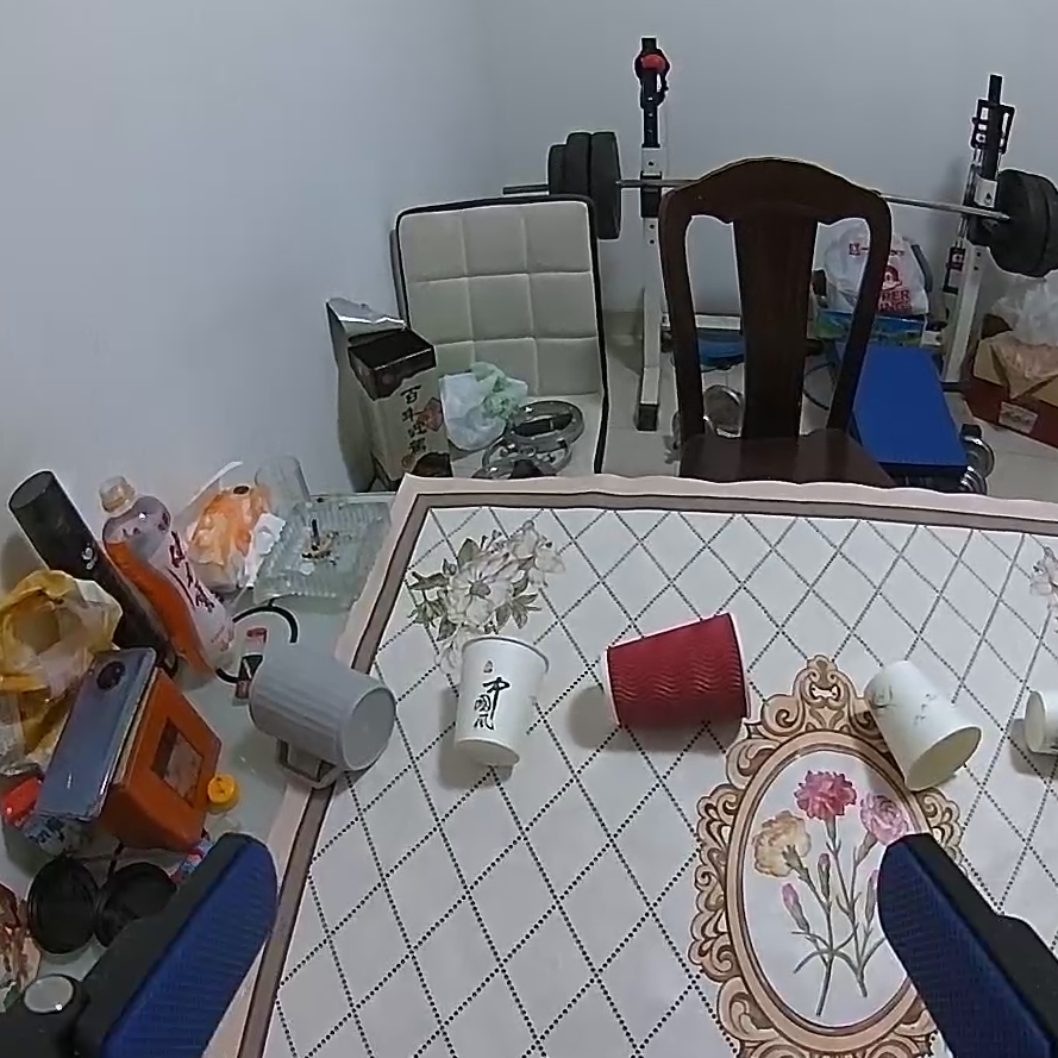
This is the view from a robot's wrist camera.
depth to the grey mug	548 mm
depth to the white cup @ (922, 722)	507 mm
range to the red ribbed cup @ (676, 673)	552 mm
